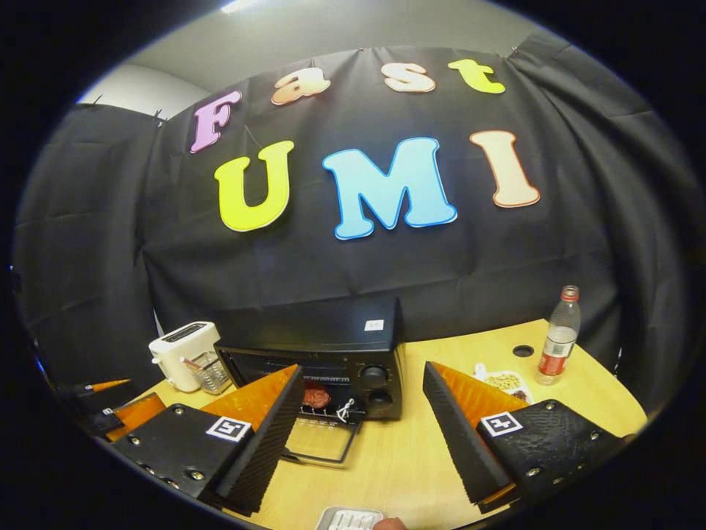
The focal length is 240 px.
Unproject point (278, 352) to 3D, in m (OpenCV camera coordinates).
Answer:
(-0.114, 0.148, 0.323)

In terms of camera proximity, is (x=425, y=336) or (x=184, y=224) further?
(x=184, y=224)

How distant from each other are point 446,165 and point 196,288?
0.994 meters

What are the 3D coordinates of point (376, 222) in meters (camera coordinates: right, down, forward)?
(0.065, -0.131, 0.636)

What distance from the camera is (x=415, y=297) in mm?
625

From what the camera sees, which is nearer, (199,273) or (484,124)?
(484,124)

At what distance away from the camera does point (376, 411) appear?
31.3cm

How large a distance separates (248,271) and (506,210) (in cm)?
82.9

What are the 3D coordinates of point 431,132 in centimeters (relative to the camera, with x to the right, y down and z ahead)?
(23.1, -45.4, 58.2)

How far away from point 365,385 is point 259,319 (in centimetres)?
29.5

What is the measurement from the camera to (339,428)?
301mm

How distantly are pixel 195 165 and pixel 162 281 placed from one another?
0.587 meters

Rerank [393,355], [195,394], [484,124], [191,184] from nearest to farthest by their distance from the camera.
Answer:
[393,355]
[195,394]
[484,124]
[191,184]

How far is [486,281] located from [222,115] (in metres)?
1.234

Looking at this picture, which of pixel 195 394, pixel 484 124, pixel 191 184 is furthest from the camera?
pixel 191 184

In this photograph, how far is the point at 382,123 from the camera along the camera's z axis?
610 millimetres

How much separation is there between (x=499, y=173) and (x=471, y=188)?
119 mm

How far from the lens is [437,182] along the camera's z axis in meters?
0.587

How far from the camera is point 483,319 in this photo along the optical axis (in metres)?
0.577

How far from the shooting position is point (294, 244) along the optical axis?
698mm

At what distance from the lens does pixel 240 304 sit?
76.2 centimetres

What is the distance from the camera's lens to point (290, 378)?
0.396 ft

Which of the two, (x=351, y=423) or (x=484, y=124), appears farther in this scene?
(x=484, y=124)
